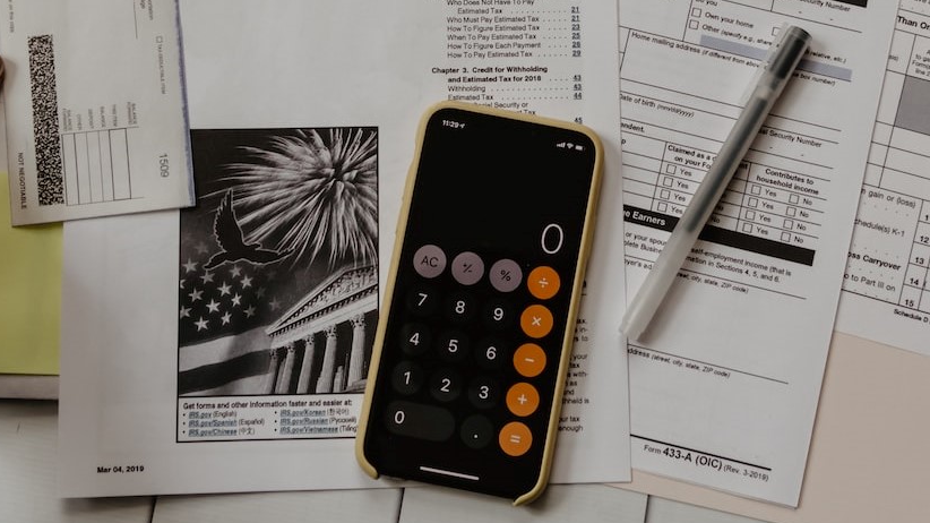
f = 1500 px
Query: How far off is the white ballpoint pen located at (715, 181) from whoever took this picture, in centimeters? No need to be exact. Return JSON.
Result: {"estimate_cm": 57}
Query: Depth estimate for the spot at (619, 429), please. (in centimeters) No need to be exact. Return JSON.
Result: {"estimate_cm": 57}
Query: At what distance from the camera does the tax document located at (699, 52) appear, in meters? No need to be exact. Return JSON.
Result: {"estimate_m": 0.59}
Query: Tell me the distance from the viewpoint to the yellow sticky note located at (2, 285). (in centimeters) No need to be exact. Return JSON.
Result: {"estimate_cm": 56}
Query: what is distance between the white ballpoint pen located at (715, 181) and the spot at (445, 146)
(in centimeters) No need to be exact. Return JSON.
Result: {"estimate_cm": 10}
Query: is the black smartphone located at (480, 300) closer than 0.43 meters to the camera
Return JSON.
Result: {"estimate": false}
